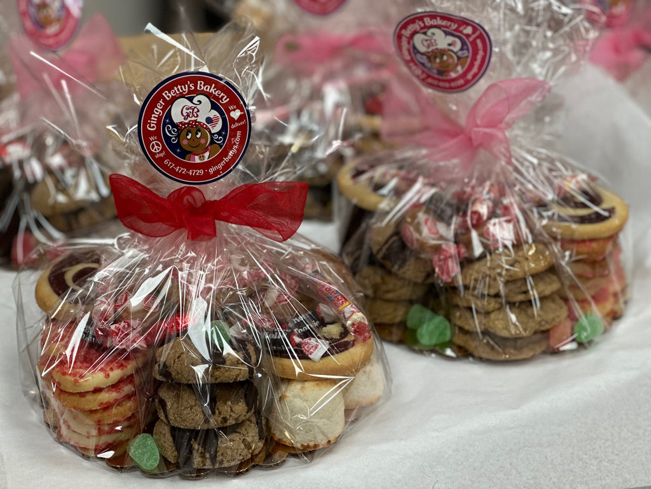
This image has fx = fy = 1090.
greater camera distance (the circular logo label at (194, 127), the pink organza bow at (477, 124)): pink organza bow
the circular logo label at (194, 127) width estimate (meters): 0.07
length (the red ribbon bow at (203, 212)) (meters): 0.12
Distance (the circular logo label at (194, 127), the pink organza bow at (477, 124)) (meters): 0.23
